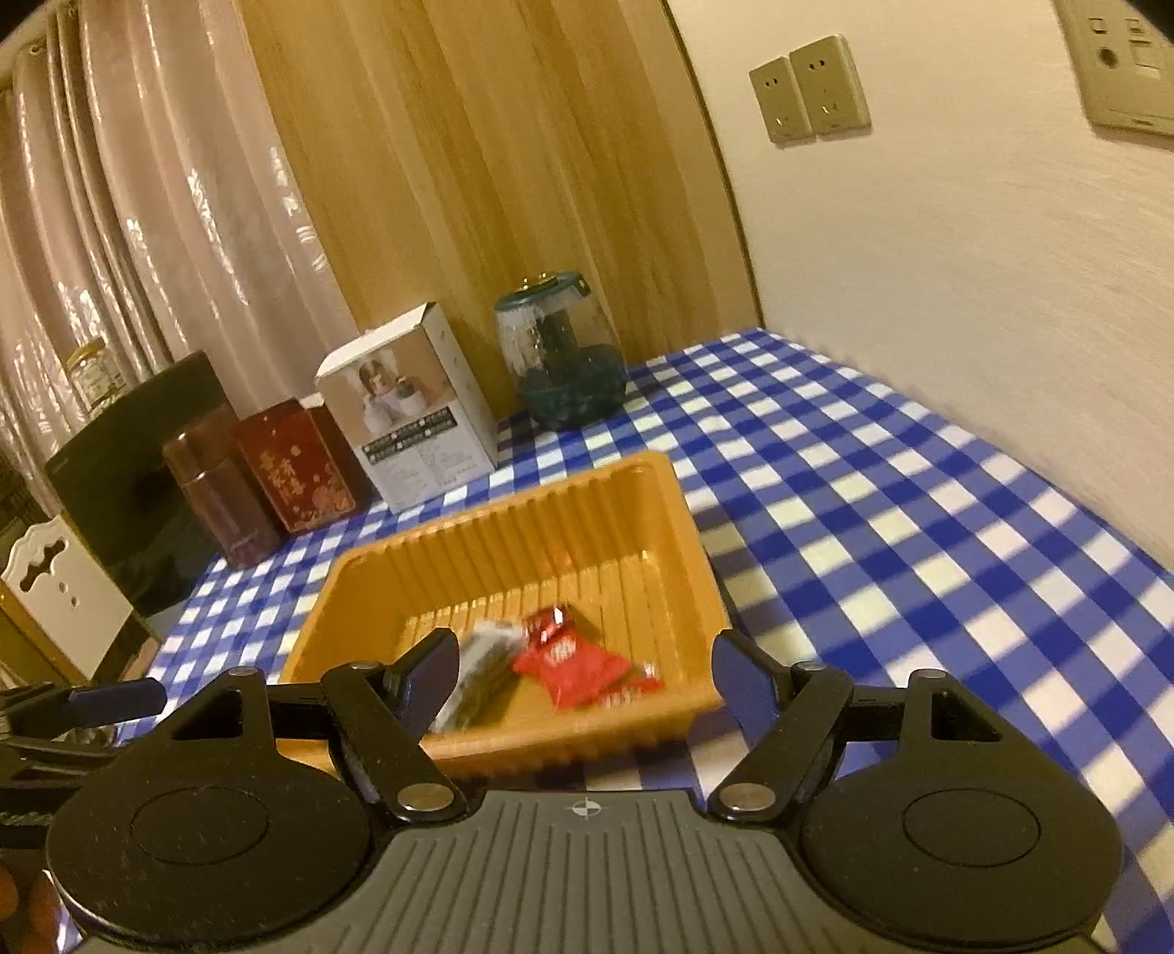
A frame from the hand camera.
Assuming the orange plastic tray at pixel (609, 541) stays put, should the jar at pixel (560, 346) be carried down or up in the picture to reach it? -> Down.
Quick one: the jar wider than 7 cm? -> Yes.
